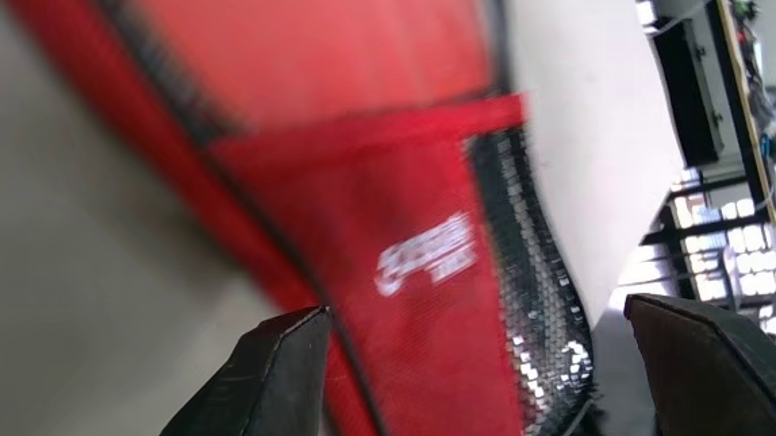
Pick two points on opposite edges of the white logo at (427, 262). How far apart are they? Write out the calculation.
Physical size ~ 1.5 cm
Opposite edges: (415, 237), (438, 283)
Size in pixels = sqrt((438 - 415)**2 + (283 - 237)**2) = 51 px
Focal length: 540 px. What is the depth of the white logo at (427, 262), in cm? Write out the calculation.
Depth = focal length * physical size / size in pixels = 540 * 1.5 / 51 = 15.9 cm
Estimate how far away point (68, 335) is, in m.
0.097
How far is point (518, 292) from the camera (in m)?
0.202
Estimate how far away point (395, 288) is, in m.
0.147
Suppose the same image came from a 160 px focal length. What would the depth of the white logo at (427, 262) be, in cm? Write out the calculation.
Depth = focal length * physical size / size in pixels = 160 * 1.5 / 51 = 4.7 cm
